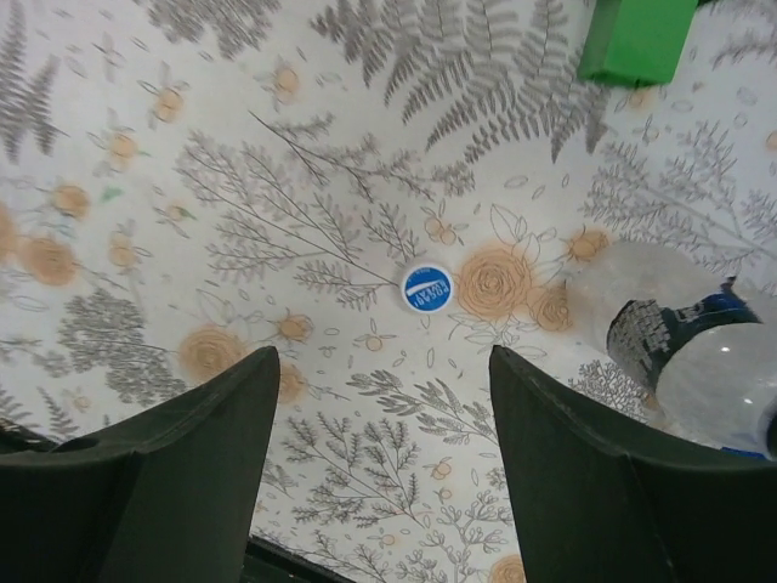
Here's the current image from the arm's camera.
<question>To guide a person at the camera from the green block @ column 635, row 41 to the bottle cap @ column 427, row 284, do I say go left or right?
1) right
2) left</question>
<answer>2</answer>
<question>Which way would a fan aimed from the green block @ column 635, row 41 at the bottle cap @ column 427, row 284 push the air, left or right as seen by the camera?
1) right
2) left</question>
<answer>2</answer>
